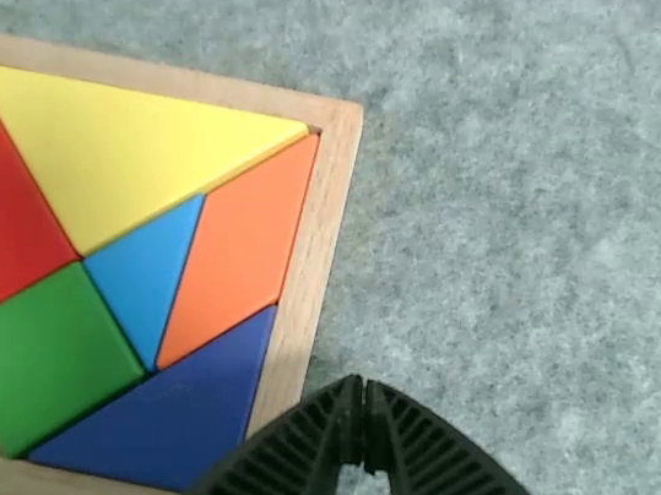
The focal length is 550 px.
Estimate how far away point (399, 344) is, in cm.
15.0
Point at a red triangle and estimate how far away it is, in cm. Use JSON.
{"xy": [20, 239], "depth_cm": 14.1}
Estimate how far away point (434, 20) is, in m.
0.18
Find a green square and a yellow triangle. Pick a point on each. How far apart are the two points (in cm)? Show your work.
Green square: at (49, 360), depth ≈ 13.4 cm
Yellow triangle: at (131, 153), depth ≈ 14.9 cm
Gap in the image plane ≈ 5.5 cm
Depth gap = 14.9 − 13.4 = 1.5 cm
Straight-line distance = √(gap in the image plane² + depth gap²) = √(5.5² + 1.5²) = 5.7 cm
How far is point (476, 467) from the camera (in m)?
0.10
